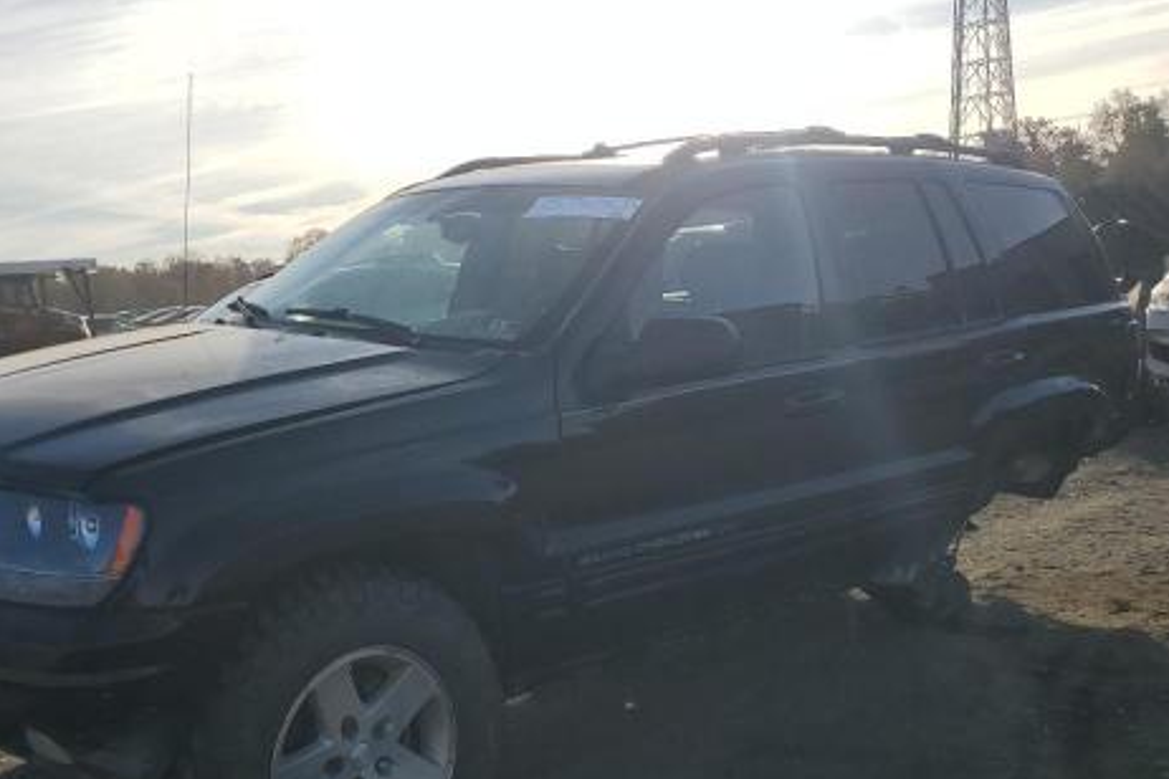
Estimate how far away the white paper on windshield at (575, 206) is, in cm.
401.2
